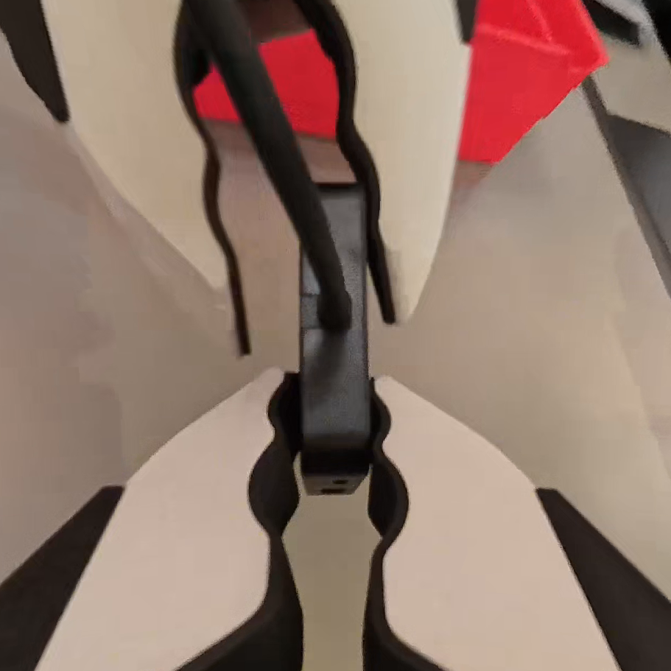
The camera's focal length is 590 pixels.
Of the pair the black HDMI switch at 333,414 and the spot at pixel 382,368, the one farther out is the spot at pixel 382,368.
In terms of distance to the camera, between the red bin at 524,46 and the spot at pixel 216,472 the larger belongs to the red bin at 524,46.
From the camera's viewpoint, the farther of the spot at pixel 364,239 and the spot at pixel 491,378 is the spot at pixel 491,378.
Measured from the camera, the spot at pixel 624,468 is 38.7 cm away.
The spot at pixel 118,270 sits 32.0 cm from the camera.
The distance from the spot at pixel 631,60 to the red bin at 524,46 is 40.7 cm.
